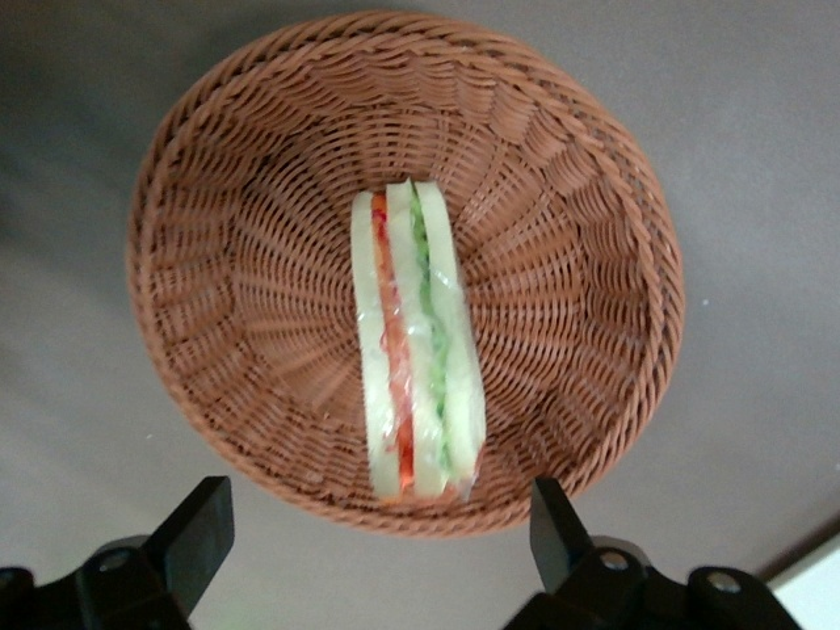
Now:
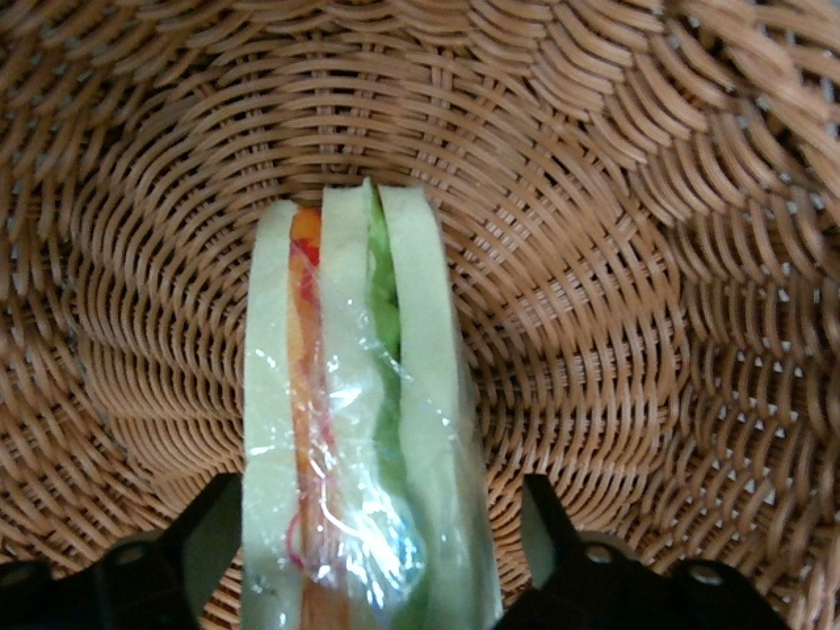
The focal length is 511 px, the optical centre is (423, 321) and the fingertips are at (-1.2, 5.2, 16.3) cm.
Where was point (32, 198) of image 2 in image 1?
[220, 197]
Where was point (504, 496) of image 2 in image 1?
[489, 362]
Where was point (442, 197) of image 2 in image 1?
[446, 186]
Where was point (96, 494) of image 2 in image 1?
[241, 378]
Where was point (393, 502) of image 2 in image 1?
[428, 320]
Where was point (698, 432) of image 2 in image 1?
[595, 313]
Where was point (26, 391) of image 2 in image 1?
[206, 313]
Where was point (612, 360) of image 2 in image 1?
[543, 274]
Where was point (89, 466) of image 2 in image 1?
[236, 361]
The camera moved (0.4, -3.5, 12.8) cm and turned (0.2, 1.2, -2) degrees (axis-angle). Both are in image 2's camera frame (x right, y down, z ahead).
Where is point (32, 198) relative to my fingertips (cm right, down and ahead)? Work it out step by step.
Match in image 1: (220, 197)
Lens distortion: small
With the camera's turn undone = (220, 197) rotated by (-0.2, -1.2, 2) degrees = (212, 191)
Parallax in x = 212 − 32 = 180 px
Pixels from centre = 212 − 423 = -211 px
Depth = (focal length × move right − pixels from centre × move ahead) ÷ parallax = (511 × 0.4 − (-211) × 12.8) ÷ 180 = (204.4 − (-2700.8)) ÷ 180 = 2905.2 ÷ 180 = 16.1 cm
Right of the camera ≈ -12.5 cm
Down from the camera ≈ -3.9 cm
Offset = (right, down, depth) − fingertips = (-12.5, -3.9, 16.1) − (-1.2, 5.2, 16.3) = (-11.3, -9.1, -0.2) cm
Is that point where the fingertips would close? no
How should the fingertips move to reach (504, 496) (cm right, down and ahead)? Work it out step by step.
Match in image 1: (489, 362)
Lens distortion: small
With the camera's turn undone = (489, 362) rotated by (-0.2, -1.2, 2) degrees = (477, 366)
Parallax in y = 366 − 496 = -130 px
Pixels from centre = 366 − 321 = 45 px
Depth = (focal length × move down − pixels from centre × move ahead) ÷ parallax = (511 × (-3.5) − 45 × 12.8) ÷ (-130) = (-1788.5 − 576) ÷ (-130) = -2364.5 ÷ (-130) = 18.2 cm
Right of the camera = (x − centre x) × depth ÷ focal length = (504 − 423) × 18.2 ÷ 511 = 2.9 cm
Down from the camera = (y − centre y) × depth ÷ focal length = (496 − 321) × 18.2 ÷ 511 = 6.2 cm
Offset = (right, down, depth) − fingertips = (2.9, 6.2, 18.2) − (-1.2, 5.2, 16.3) = (4.1, 1.0, 1.9) cm
Is that point where the fingertips would close? no
